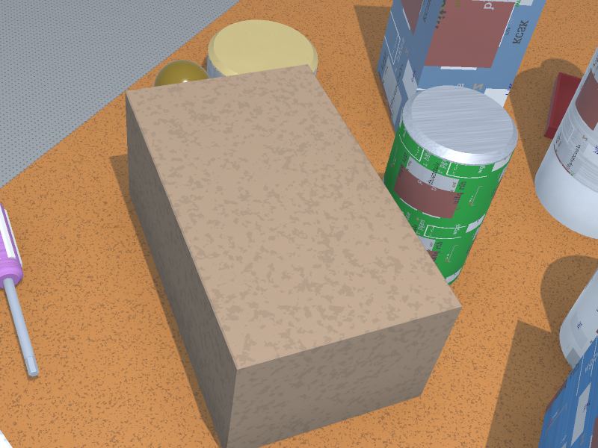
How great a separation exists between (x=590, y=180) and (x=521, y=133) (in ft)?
0.359

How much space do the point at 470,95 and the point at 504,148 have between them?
4.4cm

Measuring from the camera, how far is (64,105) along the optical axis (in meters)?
1.766

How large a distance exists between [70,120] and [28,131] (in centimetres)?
9.3

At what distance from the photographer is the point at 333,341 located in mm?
375

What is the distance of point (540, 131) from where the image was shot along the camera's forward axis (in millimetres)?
644

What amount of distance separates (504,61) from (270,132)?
0.193m

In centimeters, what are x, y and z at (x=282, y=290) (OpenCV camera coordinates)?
(-0.8, 3.3, 39.1)

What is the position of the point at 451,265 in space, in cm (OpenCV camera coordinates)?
(9.4, 2.6, 49.7)

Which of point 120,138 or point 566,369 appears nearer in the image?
point 566,369

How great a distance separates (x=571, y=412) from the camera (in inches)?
16.04

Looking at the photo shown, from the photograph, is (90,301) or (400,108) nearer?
(90,301)

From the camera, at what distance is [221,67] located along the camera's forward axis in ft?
1.949

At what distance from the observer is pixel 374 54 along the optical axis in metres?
0.686

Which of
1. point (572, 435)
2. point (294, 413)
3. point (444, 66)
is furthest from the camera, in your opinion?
point (444, 66)

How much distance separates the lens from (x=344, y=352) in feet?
1.272

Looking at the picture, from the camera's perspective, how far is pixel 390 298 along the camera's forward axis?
396 millimetres

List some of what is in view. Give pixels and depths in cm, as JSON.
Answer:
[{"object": "can", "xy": [449, 168], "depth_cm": 43.1}]
